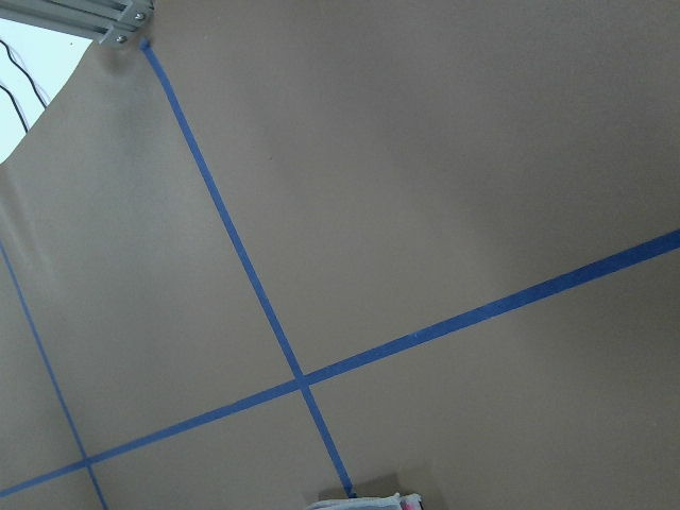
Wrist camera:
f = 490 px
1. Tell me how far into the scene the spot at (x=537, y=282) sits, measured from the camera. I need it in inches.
12.9
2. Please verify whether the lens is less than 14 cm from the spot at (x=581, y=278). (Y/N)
N
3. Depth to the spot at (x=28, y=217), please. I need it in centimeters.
62.6
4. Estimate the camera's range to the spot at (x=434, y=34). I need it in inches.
13.3
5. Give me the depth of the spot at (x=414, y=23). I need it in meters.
0.343
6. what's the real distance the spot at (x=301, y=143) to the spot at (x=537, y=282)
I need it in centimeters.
21.2
